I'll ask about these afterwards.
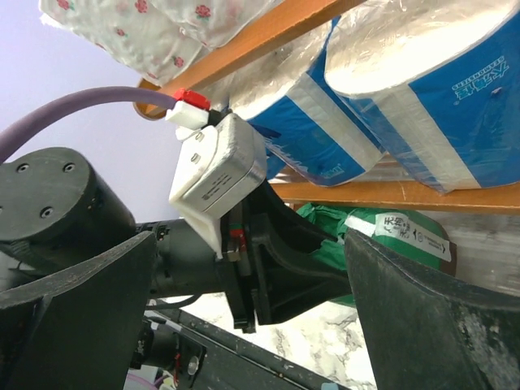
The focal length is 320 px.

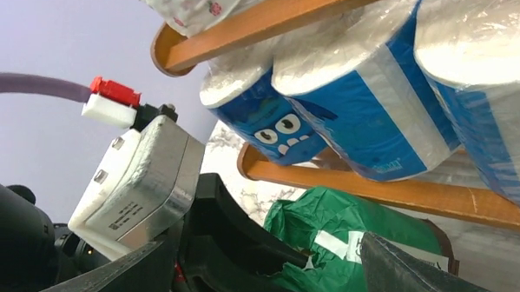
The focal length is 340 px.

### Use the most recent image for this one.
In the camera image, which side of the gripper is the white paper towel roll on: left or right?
right

